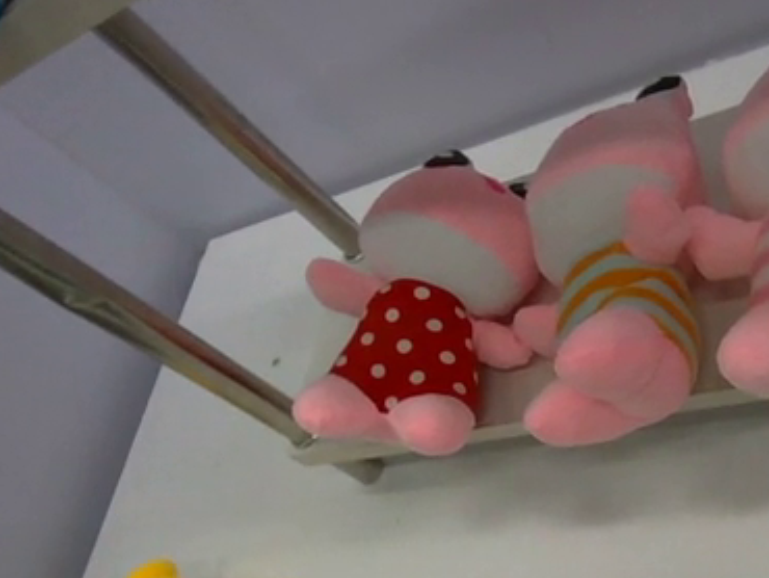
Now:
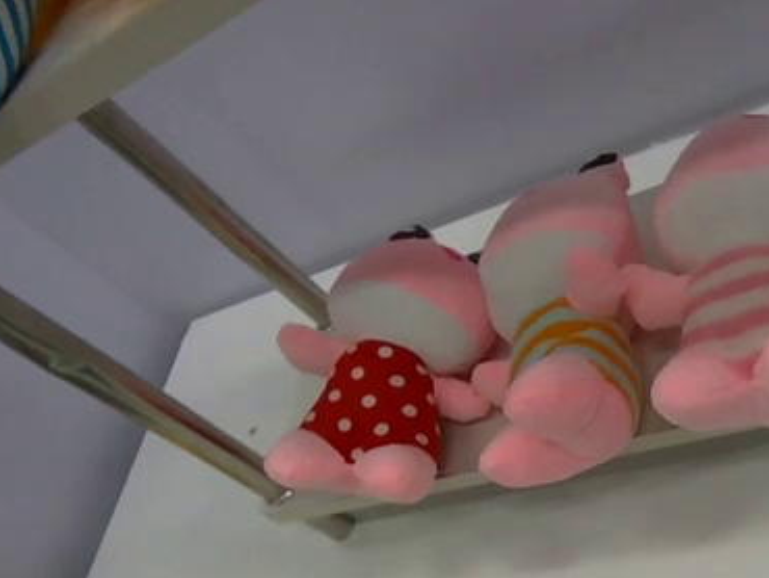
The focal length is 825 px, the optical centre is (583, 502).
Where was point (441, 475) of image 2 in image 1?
[479, 425]
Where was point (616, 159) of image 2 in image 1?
[679, 82]
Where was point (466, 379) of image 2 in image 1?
[507, 323]
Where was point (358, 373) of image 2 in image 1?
[392, 315]
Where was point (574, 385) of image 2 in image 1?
[632, 343]
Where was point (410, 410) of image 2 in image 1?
[448, 357]
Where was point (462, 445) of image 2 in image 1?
[501, 393]
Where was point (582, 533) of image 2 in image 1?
[625, 490]
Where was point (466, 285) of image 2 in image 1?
[510, 221]
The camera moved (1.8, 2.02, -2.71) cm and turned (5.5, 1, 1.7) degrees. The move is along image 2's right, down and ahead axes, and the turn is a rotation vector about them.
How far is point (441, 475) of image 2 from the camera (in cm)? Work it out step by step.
Same point in image 1: (479, 425)
Lens distortion: small
Without the rotation = (479, 425) rotated by (-5.5, -1, -1.7) degrees = (464, 508)
Shift in y = 508 − 475 = 33 px
Pixels from centre = 508 − 502 = 6 px
Depth = (focal length × move down − pixels from centre × move ahead) ÷ shift = (825 × 2.02 − 6 × (-2.71)) ÷ 33 = (1666.5 − (-16.26)) ÷ 33 = 1682.76 ÷ 33 = 51.0 cm
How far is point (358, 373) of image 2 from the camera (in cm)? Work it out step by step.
Same point in image 1: (392, 315)
Lens distortion: small
Without the rotation = (392, 315) rotated by (-5.5, -1, -1.7) degrees = (376, 402)
Shift in y = 402 − 373 = 29 px
Pixels from centre = 402 − 502 = -100 px
Depth = (focal length × move down − pixels from centre × move ahead) ÷ shift = (825 × 2.02 − (-100) × (-2.71)) ÷ 29 = (1666.5 − 271) ÷ 29 = 1395.5 ÷ 29 = 48.1 cm
